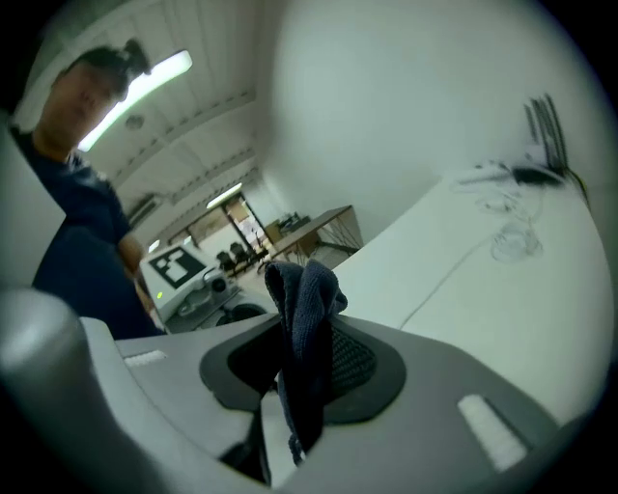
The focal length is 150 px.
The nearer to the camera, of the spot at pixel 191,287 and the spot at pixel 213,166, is the spot at pixel 191,287.
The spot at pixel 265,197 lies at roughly 3.89 metres from the camera.
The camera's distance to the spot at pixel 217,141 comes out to 2.27 metres.
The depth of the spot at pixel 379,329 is 0.07 metres.
